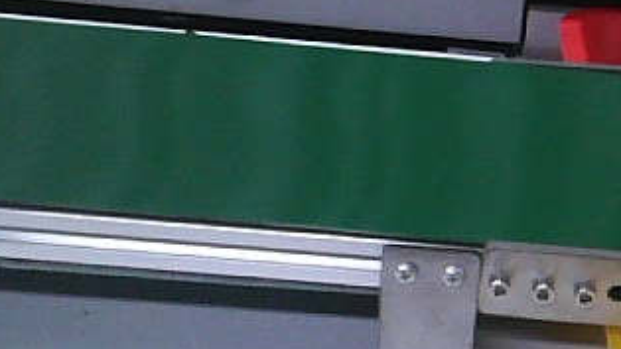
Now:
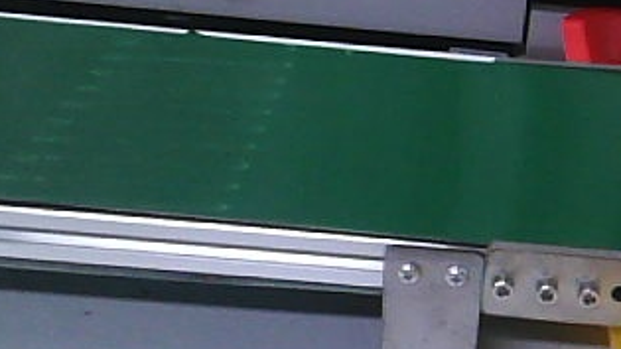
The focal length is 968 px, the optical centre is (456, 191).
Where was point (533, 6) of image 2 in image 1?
[530, 7]
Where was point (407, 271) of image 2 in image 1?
[403, 270]
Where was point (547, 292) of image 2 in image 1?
[543, 292]
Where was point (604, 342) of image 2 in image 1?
[601, 341]
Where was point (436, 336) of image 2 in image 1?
[433, 336]
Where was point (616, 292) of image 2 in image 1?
[612, 292]
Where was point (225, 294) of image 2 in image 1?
[223, 294]
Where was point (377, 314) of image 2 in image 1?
[374, 314]
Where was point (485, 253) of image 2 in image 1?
[482, 252]
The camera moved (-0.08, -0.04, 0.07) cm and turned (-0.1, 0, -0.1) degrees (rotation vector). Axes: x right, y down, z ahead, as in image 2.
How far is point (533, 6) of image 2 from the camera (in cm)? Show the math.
Same point in image 1: (530, 7)
Lens distortion: small
Without the rotation = (530, 7) rotated by (0.1, 0, 0.1) degrees = (530, 5)
Parallax in x = 530 - 533 = -3 px, too small to triangulate
Depth by eye ≈ 62.1 cm
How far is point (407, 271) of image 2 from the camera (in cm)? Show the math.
Same point in image 1: (403, 270)
Lens distortion: small
Without the rotation = (403, 270) rotated by (0.1, 0, 0.1) degrees = (403, 268)
Parallax in x = 403 - 407 = -4 px, too small to triangulate
Depth by eye ≈ 32.2 cm
